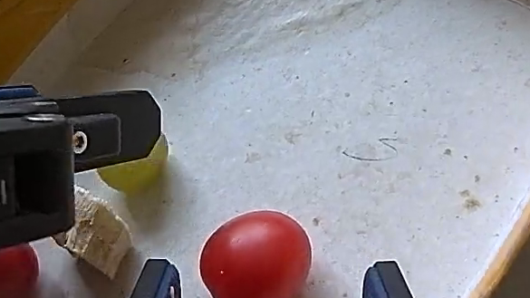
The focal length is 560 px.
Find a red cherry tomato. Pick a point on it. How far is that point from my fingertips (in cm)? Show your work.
Where the fingertips would meet: pixel (270, 284), depth ≈ 12.9 cm
Red cherry tomato: pixel (255, 262), depth ≈ 14.9 cm
Ahead = object depth − fingertip depth = 14.9 − 12.9 = 2.0 cm
Right of the fingertips ≈ -0.4 cm
Down from the fingertips ≈ -0.1 cm
Straight-line distance = √(ahead² + right² + down²) = √(2.0² + (-0.4)² + (-0.1)²) = 2.0 cm
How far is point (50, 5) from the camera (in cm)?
21.0
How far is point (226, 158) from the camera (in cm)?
19.4
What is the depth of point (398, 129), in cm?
18.5
